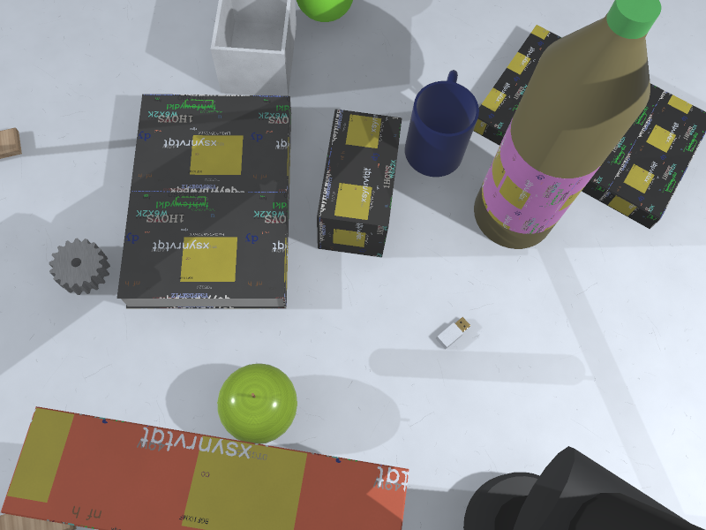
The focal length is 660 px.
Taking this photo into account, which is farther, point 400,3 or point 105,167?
point 400,3

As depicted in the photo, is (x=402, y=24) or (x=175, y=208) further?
(x=402, y=24)

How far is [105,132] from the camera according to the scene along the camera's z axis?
740mm

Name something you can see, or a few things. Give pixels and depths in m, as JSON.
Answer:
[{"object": "bottle", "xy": [567, 124], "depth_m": 0.499}, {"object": "gear", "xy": [79, 266], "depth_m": 0.657}, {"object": "book", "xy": [208, 203], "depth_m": 0.677}, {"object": "mug", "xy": [442, 117], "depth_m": 0.737}]

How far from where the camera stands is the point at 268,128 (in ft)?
2.340

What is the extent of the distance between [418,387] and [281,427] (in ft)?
0.480

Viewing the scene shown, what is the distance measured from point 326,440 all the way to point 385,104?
0.387 meters

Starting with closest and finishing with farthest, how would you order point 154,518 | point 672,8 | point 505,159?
point 154,518
point 505,159
point 672,8

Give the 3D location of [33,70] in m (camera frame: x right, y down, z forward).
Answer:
(-0.373, -0.227, 0.767)

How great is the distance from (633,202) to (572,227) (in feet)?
0.220

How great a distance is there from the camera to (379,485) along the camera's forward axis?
1.127ft

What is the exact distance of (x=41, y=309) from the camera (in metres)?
0.663

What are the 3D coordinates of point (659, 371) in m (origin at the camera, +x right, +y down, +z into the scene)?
(0.309, 0.107, 0.664)

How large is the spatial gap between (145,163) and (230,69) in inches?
5.56

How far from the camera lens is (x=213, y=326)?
2.176 ft

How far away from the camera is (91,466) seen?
1.120 feet

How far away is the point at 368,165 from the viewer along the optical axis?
2.125ft

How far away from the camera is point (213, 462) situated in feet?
1.130
